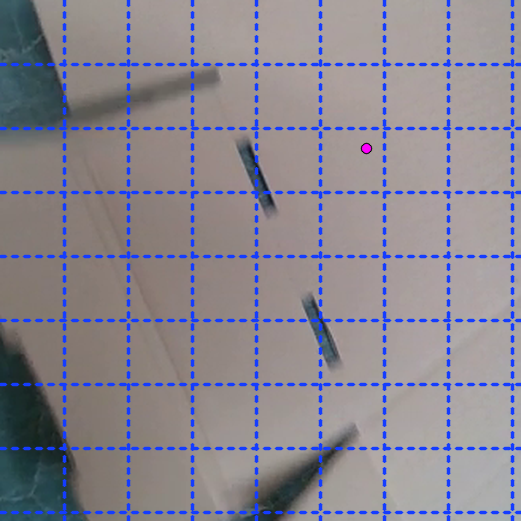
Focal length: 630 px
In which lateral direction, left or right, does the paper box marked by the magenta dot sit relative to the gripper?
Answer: Hmm, right.
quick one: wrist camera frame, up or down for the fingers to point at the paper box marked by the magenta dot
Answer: Up in the wrist-cam view.
